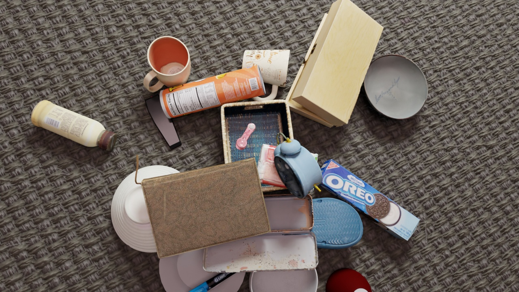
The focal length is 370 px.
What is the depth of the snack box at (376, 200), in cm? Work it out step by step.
Edge pixels: (321, 168), (413, 232)
Physical span across the line of sight: about 24.0 cm
Apparent span = sqrt((413 - 321)^2 + (232 - 168)^2) = 112 px
Depth = focal length * physical span / apparent span = 370 * 24.0 / 112 = 79.3 cm
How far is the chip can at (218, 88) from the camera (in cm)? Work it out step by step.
Edge pixels: (161, 105), (262, 79)
Physical span across the line of sight: about 21.9 cm
Apparent span = sqrt((262 - 161)^2 + (105 - 79)^2) = 104 px
Depth = focal length * physical span / apparent span = 370 * 21.9 / 104 = 77.9 cm
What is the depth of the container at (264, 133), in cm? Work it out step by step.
Edge pixels: (221, 131), (293, 131)
Physical span across the line of sight: about 15.0 cm
Apparent span = 293 - 221 = 72 px
Depth = focal length * physical span / apparent span = 370 * 15.0 / 72 = 77.1 cm
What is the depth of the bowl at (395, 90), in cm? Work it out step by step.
Edge pixels: (395, 54), (395, 119)
Physical span across the line of sight: about 14.6 cm
Apparent span = 119 - 54 = 65 px
Depth = focal length * physical span / apparent span = 370 * 14.6 / 65 = 83.1 cm
